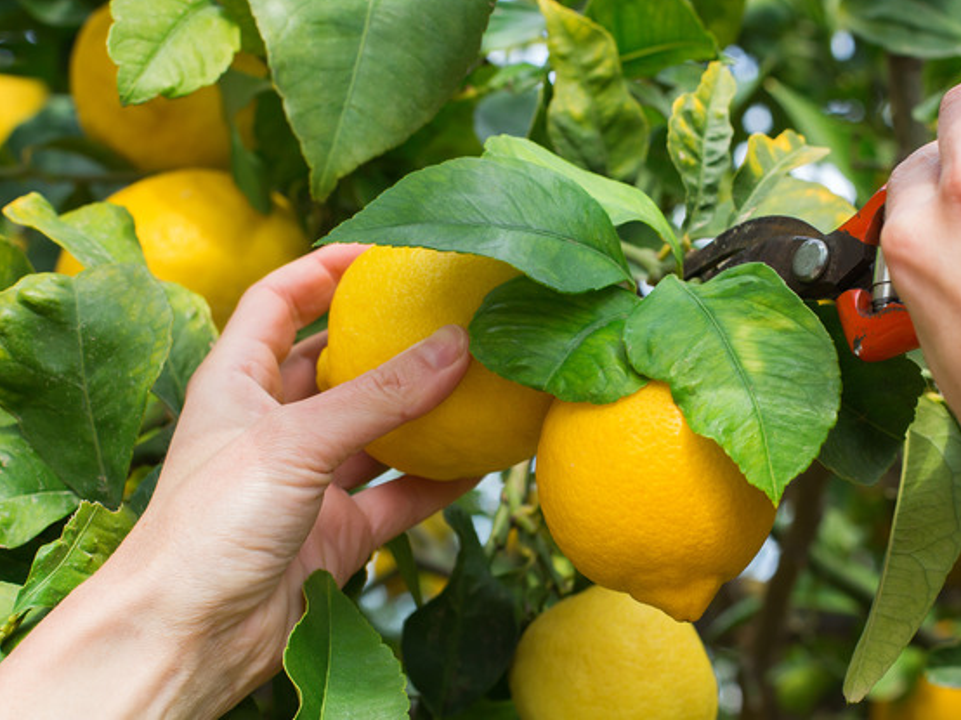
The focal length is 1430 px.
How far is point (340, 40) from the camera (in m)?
0.462
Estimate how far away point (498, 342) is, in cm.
41.3
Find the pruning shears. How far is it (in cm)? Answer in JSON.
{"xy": [862, 257], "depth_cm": 43.0}
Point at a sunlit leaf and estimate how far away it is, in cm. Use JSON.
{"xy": [498, 221], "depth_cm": 40.2}
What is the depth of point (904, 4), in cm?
67.9
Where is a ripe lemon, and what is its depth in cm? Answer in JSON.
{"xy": [205, 235], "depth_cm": 57.0}
